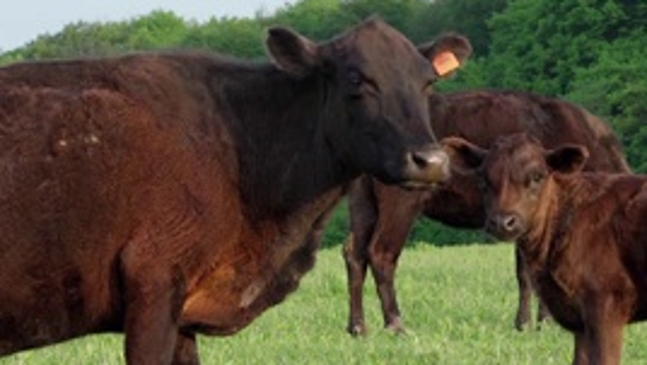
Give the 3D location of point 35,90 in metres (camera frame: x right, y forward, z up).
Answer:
(-1.53, 9.56, 0.49)

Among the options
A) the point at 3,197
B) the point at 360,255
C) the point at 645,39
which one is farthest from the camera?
the point at 645,39

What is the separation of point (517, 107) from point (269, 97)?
855cm

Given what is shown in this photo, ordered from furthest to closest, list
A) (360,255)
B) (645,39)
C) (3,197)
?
(645,39) > (360,255) > (3,197)

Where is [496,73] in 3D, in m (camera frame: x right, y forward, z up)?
(7.56, 79.48, 4.76)

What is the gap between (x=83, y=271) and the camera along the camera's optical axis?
9.28 m

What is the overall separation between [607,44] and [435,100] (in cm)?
5729

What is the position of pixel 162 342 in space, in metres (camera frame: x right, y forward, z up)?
(-0.82, 9.26, -0.82)

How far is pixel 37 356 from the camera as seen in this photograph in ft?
49.8

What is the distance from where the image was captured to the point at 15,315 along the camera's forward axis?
9268 mm

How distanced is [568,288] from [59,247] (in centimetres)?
303

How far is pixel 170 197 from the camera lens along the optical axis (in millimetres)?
9442

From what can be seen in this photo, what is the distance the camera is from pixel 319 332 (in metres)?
17.1

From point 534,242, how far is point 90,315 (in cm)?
277

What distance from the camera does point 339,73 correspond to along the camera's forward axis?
9.85 m

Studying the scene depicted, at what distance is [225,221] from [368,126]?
0.91 m

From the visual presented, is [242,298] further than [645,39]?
No

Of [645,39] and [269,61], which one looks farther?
[645,39]

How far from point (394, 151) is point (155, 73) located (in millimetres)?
1465

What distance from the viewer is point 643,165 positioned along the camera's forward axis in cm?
6884

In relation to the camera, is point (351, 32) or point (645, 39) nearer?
point (351, 32)

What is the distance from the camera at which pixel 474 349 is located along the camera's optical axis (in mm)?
14919

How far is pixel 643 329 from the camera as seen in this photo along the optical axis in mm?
16738
